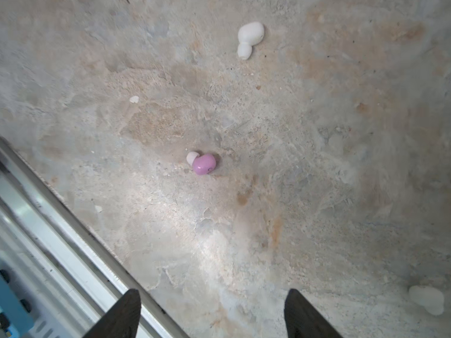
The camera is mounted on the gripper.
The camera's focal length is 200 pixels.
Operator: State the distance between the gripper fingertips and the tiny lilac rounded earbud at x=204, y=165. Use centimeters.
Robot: 10.7
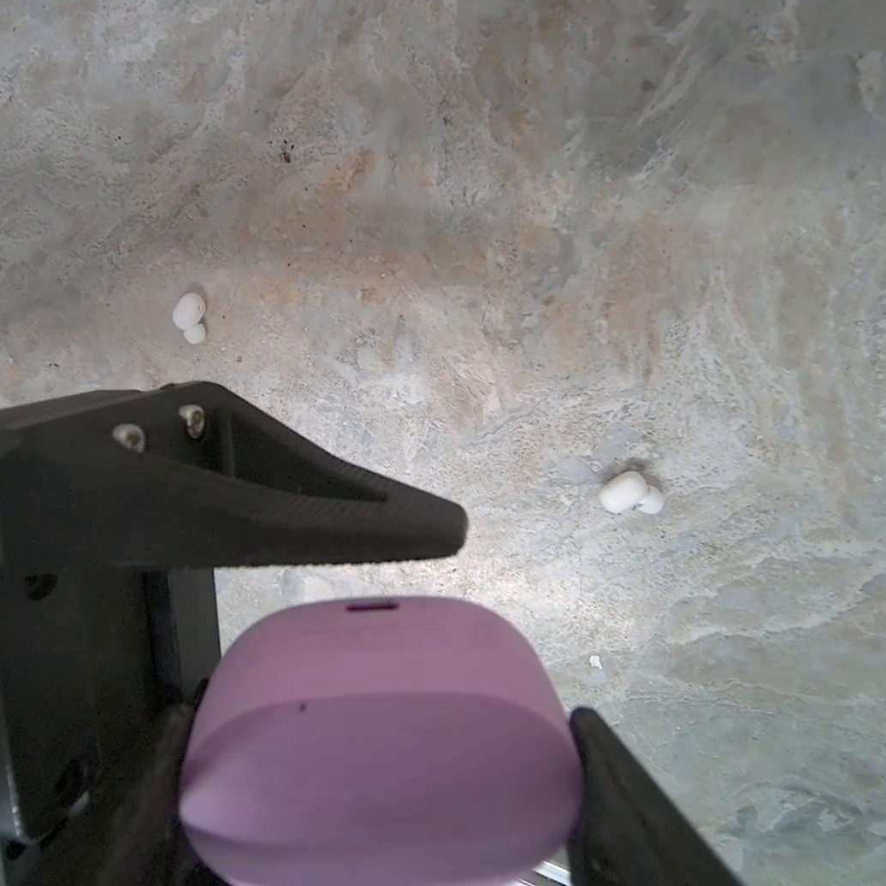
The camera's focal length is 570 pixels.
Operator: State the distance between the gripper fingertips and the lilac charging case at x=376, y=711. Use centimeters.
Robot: 2.2
